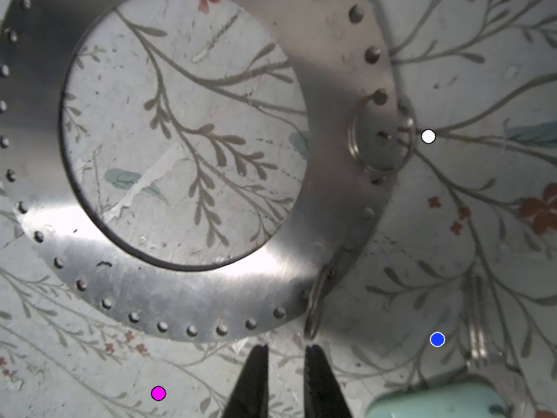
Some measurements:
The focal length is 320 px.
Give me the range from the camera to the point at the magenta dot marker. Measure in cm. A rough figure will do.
13 cm.
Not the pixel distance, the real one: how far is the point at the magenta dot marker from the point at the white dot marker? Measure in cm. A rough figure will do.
13 cm.
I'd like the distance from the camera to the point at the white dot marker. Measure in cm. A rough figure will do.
10 cm.
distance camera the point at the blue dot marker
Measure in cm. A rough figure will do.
11 cm.
